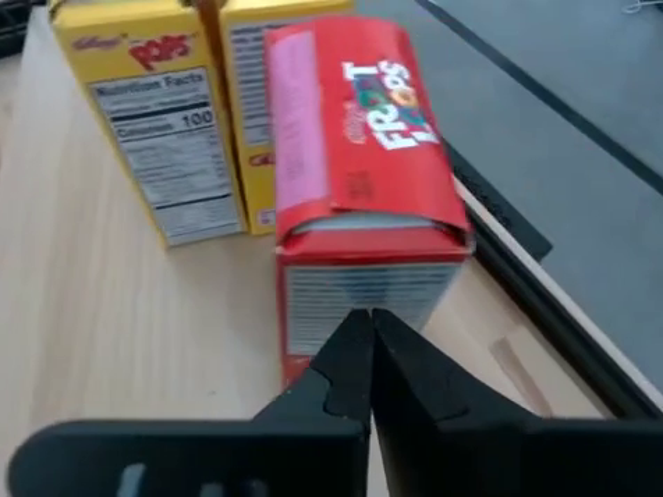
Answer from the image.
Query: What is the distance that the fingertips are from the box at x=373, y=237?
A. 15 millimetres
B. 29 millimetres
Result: B.
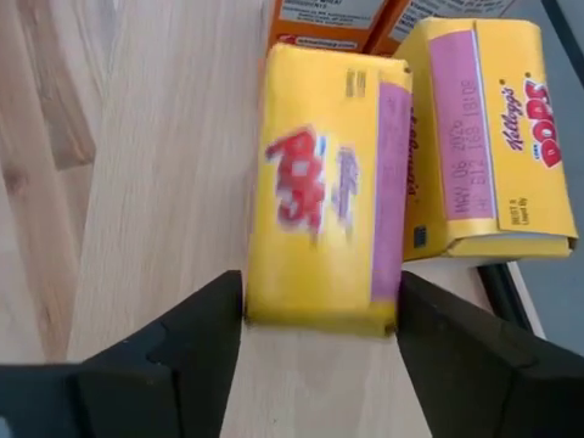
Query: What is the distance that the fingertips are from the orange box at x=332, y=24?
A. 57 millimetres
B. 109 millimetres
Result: B.
